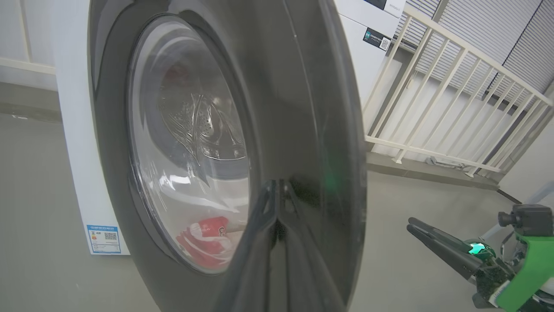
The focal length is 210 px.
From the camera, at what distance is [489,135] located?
6.506 feet

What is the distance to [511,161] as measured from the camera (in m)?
2.15

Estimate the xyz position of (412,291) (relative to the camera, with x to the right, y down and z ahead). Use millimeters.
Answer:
(546, 512, 842)

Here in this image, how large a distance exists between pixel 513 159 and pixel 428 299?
2401mm

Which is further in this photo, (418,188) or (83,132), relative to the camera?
(418,188)

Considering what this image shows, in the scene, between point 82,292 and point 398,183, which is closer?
point 82,292

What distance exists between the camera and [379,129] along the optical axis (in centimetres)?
177.4

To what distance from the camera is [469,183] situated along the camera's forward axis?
200.5 centimetres

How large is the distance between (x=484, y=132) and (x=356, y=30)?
2372 mm

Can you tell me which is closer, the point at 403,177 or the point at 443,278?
the point at 443,278

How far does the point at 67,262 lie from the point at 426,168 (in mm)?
2390

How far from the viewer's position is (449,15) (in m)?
1.33

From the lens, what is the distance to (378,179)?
1.65 meters

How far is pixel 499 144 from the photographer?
80.93 inches

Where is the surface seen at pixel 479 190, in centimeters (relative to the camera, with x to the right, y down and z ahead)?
(200.7, 23.1, 204.0)

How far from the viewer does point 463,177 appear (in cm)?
198.6

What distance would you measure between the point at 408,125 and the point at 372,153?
14.90 inches
